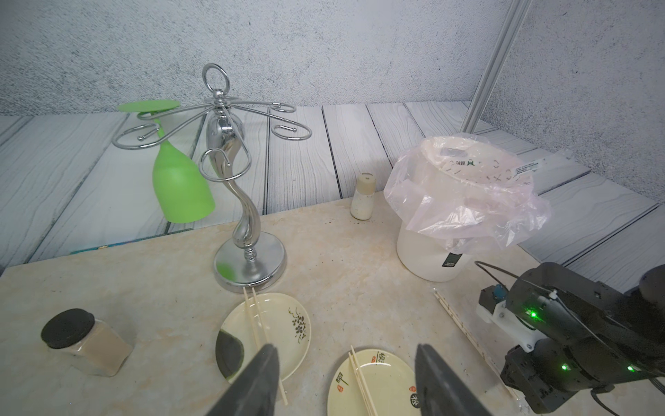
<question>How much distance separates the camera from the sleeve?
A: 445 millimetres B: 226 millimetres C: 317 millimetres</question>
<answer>A</answer>
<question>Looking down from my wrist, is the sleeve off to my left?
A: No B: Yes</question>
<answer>A</answer>
